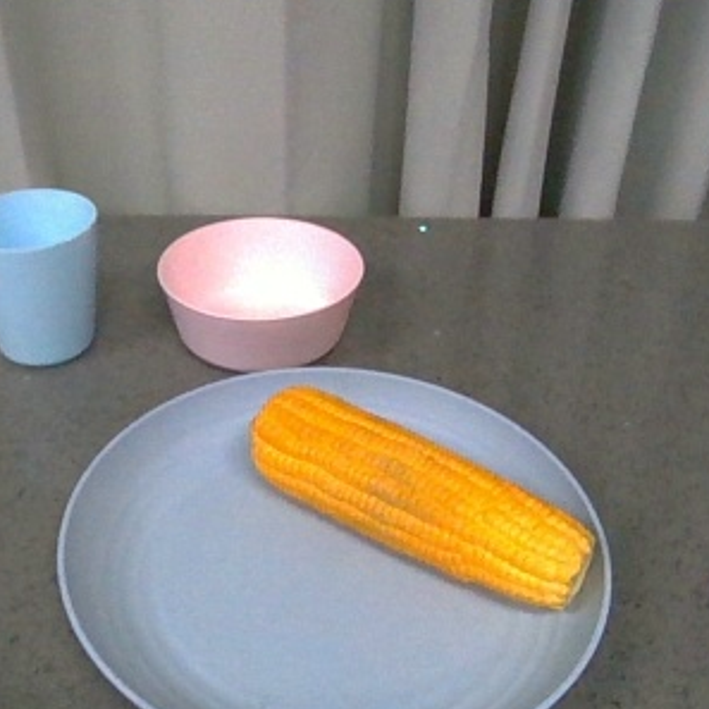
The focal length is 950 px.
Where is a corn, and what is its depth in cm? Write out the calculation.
Pixel: (373, 476)
Edges: (256, 417), (580, 579)
Size in the image = sqrt((580 - 256)**2 + (579 - 417)**2) = 362 px
True size ~ 15.4 cm
Depth = focal length * true size / size in the image = 950 * 15.4 / 362 = 40.4 cm
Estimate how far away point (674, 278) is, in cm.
64.4
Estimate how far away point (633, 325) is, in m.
0.590
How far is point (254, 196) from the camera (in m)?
0.711
